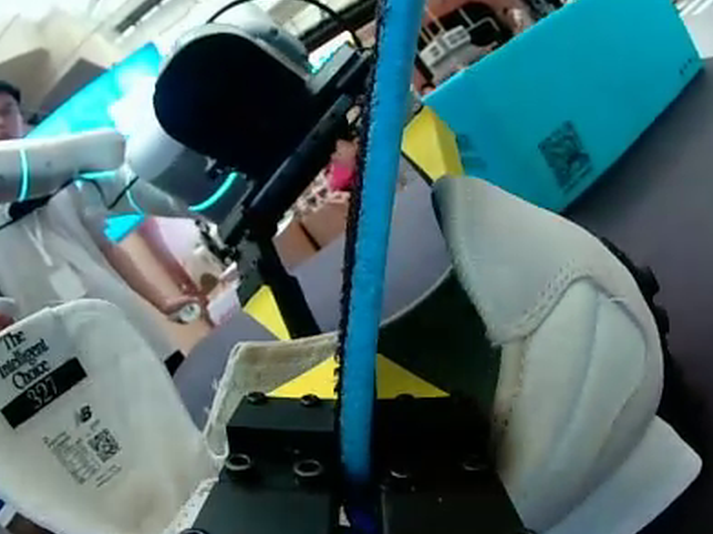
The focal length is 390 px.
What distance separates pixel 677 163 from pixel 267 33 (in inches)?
12.69

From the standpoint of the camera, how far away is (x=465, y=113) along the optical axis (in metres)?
0.30

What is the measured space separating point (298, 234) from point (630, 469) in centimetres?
283.6

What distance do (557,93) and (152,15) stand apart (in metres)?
6.52

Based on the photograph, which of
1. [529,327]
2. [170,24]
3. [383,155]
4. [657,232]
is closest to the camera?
[383,155]

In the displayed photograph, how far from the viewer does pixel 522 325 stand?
82 mm

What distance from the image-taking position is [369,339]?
0.07 m

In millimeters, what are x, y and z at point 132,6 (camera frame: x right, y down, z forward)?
(-3434, -3778, 4039)

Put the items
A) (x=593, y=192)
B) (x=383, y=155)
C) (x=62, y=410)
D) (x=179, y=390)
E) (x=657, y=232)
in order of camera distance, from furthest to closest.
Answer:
(x=179, y=390) → (x=593, y=192) → (x=657, y=232) → (x=62, y=410) → (x=383, y=155)

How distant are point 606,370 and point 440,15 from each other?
7.10 meters

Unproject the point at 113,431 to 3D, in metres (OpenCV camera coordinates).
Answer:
(-0.090, 0.065, 0.115)

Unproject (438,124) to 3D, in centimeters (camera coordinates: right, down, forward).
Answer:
(3.3, -5.5, 14.2)

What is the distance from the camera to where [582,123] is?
0.853 feet

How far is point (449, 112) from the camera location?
33.2 cm

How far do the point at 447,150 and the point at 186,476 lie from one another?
0.17m

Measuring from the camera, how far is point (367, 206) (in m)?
0.06

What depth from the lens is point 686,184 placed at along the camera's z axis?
182mm

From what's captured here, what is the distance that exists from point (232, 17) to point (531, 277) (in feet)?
0.94

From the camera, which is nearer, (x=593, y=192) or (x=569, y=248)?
(x=569, y=248)

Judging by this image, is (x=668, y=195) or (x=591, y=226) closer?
(x=668, y=195)

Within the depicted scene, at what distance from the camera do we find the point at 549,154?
26.5cm

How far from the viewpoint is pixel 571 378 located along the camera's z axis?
0.08 metres

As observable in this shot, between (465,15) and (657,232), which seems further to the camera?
(465,15)
